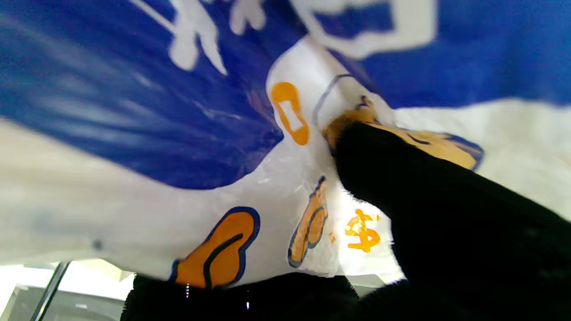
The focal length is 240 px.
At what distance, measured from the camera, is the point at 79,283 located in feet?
1.58

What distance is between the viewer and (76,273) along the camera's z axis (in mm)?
486

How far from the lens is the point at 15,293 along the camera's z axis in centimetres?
47.4

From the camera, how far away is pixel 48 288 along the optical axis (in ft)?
1.52

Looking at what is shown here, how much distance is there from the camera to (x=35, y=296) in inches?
18.90
